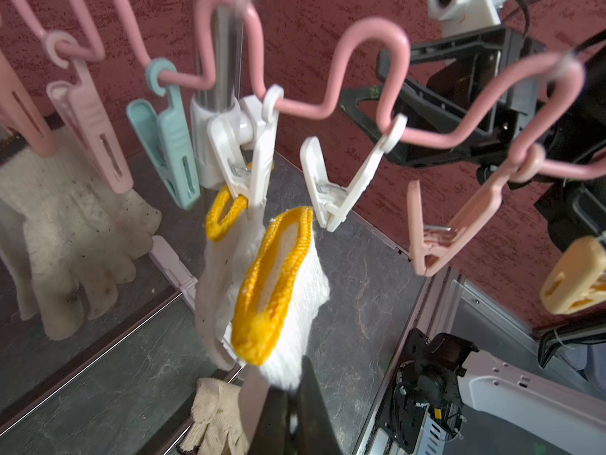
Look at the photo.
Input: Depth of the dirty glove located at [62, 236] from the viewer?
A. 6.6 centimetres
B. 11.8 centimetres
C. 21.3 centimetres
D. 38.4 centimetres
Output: C
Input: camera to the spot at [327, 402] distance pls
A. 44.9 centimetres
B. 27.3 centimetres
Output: A
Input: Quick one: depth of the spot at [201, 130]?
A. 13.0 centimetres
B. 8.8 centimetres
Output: A
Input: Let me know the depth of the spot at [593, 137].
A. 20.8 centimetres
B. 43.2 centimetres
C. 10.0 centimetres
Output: A
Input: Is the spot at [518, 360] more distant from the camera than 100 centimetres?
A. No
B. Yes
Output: A
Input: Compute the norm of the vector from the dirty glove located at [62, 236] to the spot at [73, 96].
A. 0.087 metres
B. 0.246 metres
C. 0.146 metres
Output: C
